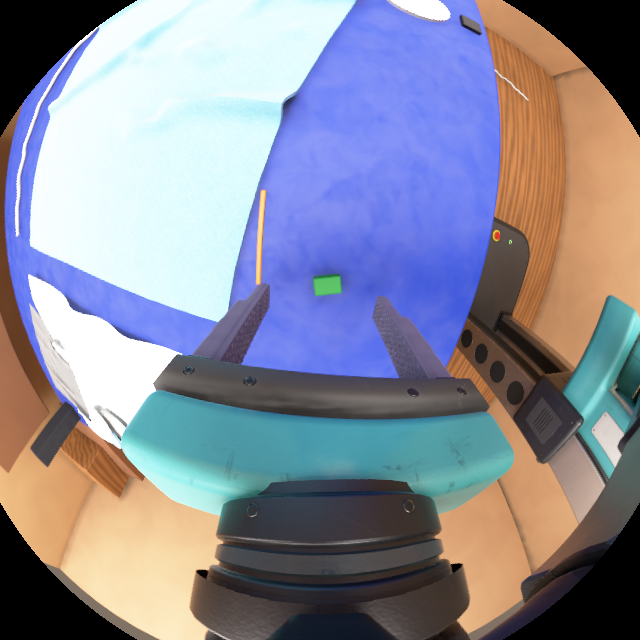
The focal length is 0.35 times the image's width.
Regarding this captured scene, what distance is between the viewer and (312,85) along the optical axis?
0.472 feet

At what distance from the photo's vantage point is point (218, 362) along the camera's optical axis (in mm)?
77

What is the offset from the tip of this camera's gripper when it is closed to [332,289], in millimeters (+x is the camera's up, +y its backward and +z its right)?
(15, -30, 11)

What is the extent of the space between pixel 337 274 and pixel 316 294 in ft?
0.10

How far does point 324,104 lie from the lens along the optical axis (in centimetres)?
15.7

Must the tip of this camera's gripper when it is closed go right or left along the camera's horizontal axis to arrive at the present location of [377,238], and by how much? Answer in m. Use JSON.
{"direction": "right", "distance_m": 0.060}

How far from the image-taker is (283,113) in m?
0.16

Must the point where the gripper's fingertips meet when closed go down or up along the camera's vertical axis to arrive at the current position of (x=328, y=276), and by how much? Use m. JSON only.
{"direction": "up", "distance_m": 0.029}

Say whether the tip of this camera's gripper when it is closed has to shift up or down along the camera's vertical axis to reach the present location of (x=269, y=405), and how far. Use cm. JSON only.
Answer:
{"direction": "down", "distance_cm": 4.4}

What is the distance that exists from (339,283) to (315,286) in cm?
2.6

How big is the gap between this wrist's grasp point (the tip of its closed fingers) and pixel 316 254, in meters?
0.06

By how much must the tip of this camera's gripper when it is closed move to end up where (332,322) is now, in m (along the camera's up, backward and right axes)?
(-0.021, -0.064, 0.013)

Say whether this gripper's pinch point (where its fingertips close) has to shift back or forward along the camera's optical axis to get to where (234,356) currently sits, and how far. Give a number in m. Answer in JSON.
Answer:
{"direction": "back", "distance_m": 0.093}

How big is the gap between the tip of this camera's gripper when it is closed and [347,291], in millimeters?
57

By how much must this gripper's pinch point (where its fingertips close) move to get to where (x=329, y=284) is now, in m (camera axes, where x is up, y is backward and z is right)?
(0.020, -0.027, 0.008)

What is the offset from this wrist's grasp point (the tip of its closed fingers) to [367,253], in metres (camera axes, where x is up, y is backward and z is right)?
(0.056, -0.026, 0.050)

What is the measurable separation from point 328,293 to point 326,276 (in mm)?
19

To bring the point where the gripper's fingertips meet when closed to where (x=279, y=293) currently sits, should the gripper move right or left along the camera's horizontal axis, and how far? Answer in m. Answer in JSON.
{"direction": "left", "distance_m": 0.050}

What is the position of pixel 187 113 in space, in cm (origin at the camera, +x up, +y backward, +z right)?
(23.8, -14.2, -15.3)

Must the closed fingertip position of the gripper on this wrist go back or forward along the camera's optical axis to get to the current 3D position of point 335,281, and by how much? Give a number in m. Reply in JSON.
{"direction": "forward", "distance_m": 0.026}
